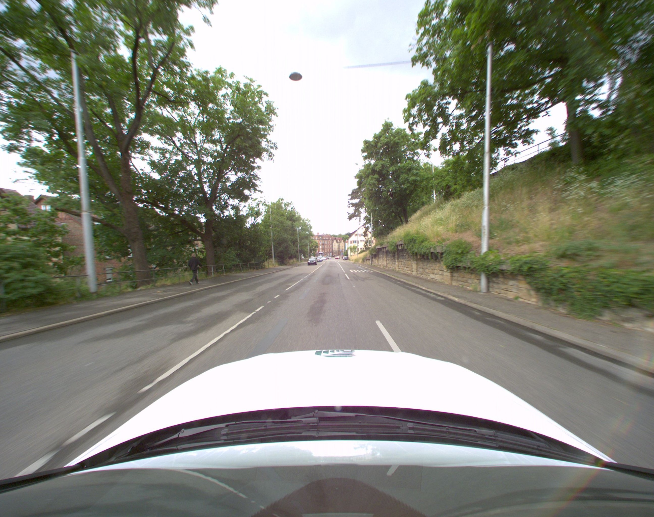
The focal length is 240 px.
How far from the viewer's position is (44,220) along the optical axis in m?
16.2

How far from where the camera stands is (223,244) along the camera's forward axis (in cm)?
2199

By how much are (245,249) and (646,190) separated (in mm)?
28102

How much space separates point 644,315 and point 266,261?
3405 cm

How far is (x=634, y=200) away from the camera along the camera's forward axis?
6.51 meters

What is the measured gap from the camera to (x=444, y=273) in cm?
1263

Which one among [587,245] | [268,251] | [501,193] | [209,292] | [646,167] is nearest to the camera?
[587,245]

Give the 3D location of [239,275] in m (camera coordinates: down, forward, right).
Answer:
(1.48, 19.94, -7.47)

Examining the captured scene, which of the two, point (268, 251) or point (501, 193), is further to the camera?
point (268, 251)

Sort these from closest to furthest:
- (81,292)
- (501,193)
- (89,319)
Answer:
(89,319)
(81,292)
(501,193)

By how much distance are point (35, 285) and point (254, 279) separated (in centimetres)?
1047

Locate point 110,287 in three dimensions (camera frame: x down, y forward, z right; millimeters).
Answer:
(1246, 10068, -9111)

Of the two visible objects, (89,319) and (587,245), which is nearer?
(587,245)

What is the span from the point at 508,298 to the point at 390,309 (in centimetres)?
403

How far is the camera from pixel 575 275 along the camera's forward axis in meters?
5.74

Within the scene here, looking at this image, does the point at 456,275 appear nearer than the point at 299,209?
Yes

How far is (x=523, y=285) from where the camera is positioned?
730 centimetres

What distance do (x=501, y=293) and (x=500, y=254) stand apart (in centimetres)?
133

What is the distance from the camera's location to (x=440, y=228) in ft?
50.8

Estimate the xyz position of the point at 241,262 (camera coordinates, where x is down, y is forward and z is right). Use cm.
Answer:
(58, 2464, -908)

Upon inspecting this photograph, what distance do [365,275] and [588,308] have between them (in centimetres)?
1414

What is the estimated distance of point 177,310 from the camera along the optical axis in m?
7.41

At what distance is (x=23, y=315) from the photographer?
257 inches
